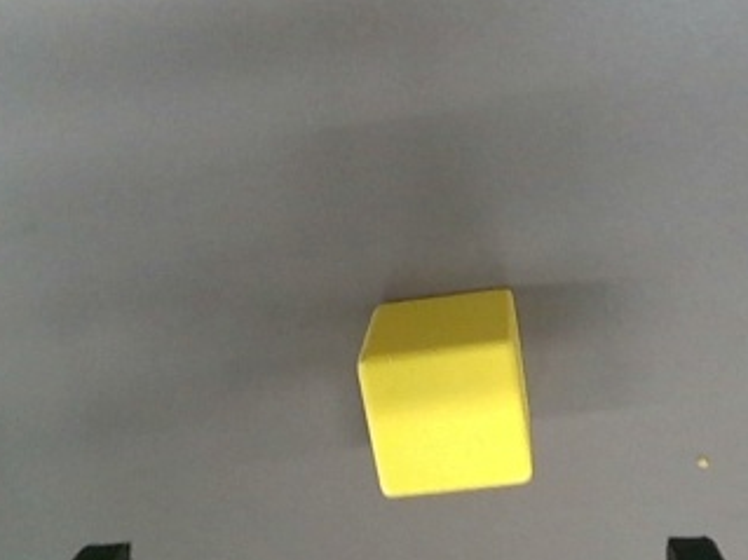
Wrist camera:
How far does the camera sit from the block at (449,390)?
~28.2 cm
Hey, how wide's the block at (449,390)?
~5.1 cm
